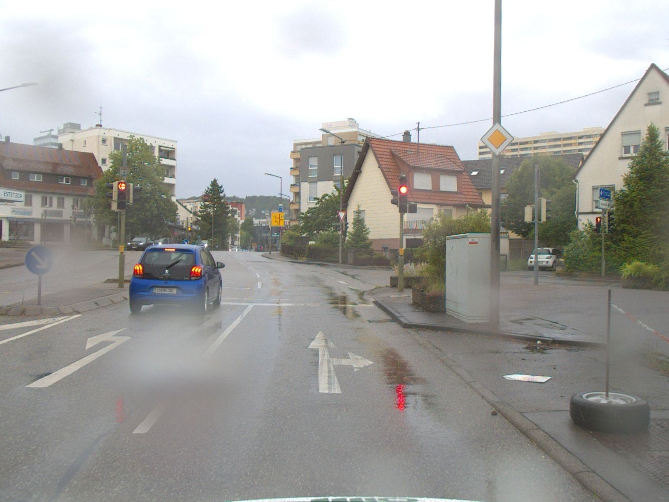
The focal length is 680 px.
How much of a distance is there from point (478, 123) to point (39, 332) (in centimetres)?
823

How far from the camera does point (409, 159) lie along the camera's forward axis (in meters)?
50.1

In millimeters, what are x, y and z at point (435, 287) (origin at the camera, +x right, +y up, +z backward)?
(2137, -733, -14405)

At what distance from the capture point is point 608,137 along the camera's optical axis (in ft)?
127

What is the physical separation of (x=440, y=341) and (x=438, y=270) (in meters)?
4.38

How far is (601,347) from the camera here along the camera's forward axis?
9647mm

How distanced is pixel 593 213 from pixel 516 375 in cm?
3414

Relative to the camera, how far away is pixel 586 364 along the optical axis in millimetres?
8374

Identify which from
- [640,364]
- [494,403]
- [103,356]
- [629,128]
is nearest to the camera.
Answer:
[494,403]

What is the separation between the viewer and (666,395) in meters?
6.67

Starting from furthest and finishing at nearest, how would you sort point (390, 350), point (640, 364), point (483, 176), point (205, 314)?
point (483, 176)
point (205, 314)
point (390, 350)
point (640, 364)

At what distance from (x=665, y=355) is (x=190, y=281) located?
360 inches

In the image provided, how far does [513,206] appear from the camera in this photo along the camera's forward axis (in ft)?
183

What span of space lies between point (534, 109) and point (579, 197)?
1190 inches

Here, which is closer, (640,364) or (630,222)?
(640,364)

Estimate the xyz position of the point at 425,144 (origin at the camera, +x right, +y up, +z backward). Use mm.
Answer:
(7275, 8082, -53879)

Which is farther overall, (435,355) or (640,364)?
(435,355)

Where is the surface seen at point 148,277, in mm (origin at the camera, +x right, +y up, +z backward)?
(-3885, -523, -14062)

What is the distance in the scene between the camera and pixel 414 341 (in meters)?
10.8

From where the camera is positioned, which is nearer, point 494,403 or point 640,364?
point 494,403

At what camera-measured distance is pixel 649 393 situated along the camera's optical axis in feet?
22.1

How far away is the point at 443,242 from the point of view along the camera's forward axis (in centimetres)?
1452

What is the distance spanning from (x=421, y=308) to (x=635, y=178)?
81.1ft
